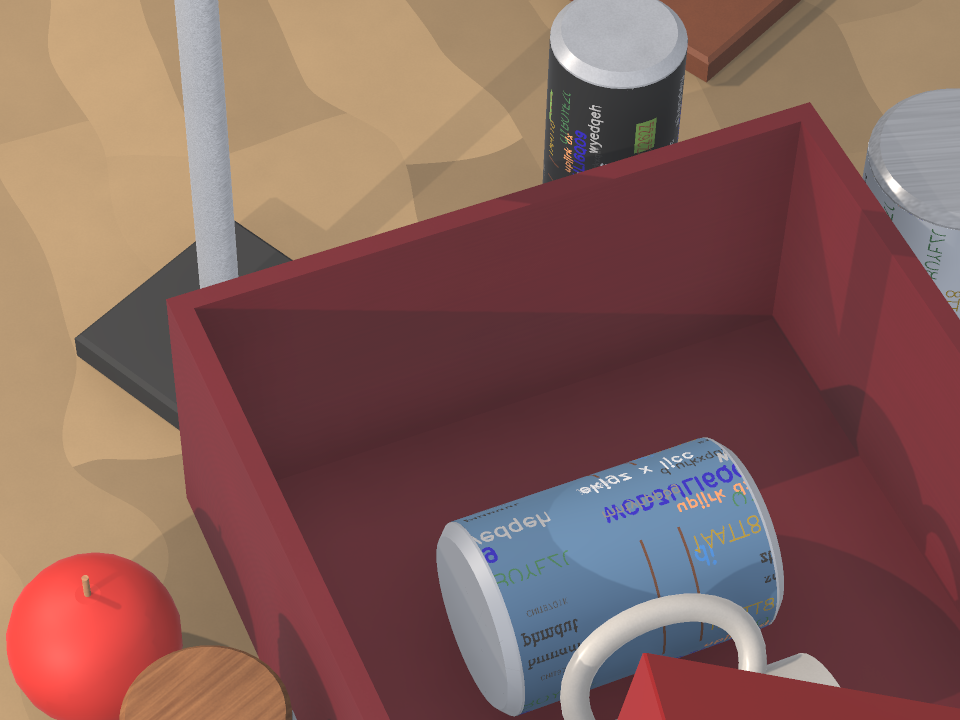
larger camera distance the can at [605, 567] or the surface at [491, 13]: the surface at [491, 13]
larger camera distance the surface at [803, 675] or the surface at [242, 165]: the surface at [242, 165]
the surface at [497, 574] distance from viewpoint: 1021mm
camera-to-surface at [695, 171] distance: 1099mm
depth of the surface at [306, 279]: 1053mm
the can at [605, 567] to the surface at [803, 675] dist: 80mm
